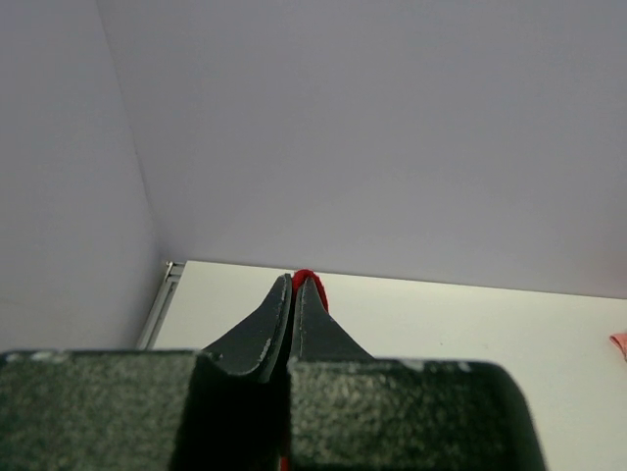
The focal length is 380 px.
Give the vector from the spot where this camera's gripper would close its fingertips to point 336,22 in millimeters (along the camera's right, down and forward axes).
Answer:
(36, -286, 324)

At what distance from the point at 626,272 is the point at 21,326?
3.259 ft

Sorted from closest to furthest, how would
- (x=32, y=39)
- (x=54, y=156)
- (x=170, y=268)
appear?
1. (x=32, y=39)
2. (x=54, y=156)
3. (x=170, y=268)

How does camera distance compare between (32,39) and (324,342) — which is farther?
(32,39)

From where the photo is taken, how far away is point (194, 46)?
19.84 inches

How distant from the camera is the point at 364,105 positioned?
544mm

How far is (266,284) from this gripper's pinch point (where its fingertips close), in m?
0.608

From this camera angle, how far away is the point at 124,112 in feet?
1.868

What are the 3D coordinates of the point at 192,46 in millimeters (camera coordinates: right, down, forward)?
(-159, -253, 504)

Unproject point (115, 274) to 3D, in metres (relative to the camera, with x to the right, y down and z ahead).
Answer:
(-0.302, 0.056, 0.585)

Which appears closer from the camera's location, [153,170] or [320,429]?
[320,429]

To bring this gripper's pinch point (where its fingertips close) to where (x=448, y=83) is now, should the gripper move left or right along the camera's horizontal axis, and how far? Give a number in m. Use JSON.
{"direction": "right", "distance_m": 0.190}

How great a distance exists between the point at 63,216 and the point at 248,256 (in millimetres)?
366

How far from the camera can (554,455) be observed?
553 mm

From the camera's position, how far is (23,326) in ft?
1.302

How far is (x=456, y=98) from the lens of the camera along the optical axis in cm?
52.9

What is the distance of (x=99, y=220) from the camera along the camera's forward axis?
1.735 ft

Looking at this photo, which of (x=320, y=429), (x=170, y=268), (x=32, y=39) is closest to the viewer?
(x=320, y=429)

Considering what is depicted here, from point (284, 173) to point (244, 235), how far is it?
166 mm

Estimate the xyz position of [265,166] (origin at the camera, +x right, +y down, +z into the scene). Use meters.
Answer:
(-0.077, -0.116, 0.624)

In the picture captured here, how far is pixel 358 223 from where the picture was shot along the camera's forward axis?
0.696m

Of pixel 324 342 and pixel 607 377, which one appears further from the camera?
pixel 607 377

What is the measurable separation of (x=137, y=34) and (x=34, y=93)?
172mm

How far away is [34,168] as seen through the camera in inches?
15.59

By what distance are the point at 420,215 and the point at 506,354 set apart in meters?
0.291

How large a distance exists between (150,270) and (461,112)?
0.596m

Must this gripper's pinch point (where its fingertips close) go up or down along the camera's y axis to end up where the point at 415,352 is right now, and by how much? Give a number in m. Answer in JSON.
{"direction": "down", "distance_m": 0.180}
